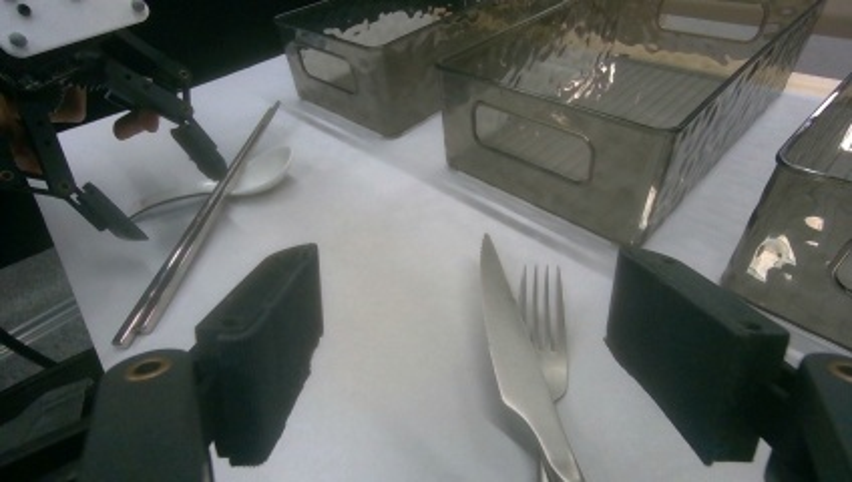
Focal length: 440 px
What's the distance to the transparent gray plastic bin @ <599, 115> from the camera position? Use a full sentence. The camera's distance to the transparent gray plastic bin @ <599, 115> comes out to 211mm.
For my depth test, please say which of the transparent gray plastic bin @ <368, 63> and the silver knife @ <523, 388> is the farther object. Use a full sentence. For the transparent gray plastic bin @ <368, 63> versus the silver knife @ <523, 388>, the deeper object is the transparent gray plastic bin.
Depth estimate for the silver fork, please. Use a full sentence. From the lens, the silver fork is about 221mm away.
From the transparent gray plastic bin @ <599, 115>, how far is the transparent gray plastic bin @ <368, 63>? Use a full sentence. The distance of the transparent gray plastic bin @ <599, 115> from the transparent gray plastic bin @ <368, 63> is about 187mm.
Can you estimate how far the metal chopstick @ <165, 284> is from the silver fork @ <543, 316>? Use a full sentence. The silver fork @ <543, 316> and the metal chopstick @ <165, 284> sit about 220mm from each other.
